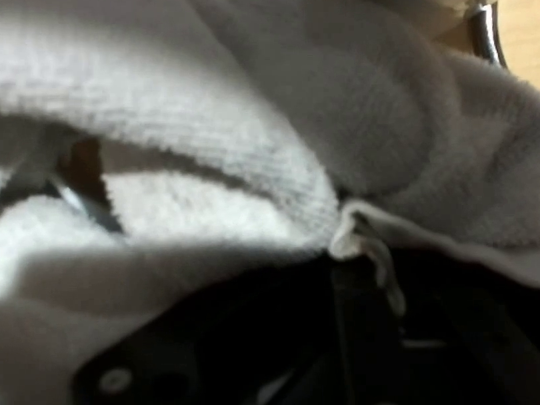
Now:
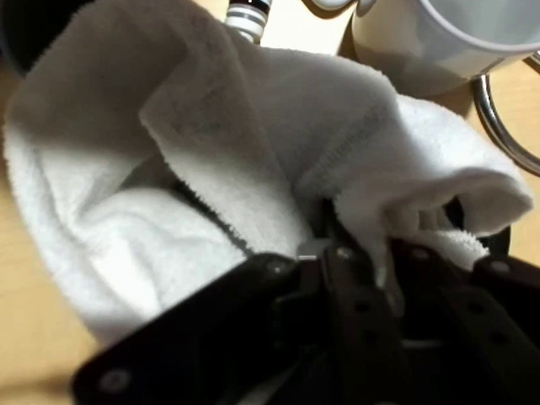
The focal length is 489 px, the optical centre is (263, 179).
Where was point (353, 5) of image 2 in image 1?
out of view
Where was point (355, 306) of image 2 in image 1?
on the gripper
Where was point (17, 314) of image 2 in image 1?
out of view
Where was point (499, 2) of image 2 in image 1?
out of view
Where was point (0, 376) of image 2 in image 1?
out of view
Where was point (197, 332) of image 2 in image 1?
on the gripper
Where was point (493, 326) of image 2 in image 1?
on the gripper
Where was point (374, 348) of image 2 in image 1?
on the gripper
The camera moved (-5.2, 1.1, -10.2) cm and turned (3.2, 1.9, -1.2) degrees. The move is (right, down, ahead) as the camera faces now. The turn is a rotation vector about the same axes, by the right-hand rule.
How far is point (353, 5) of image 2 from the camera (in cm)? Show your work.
Match in image 1: out of view, so can't triangulate
Depth ≈ 32.2 cm
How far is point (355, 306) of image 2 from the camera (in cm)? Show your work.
Match in image 1: it moves with the camera, so can't triangulate
Depth ≈ 9.7 cm
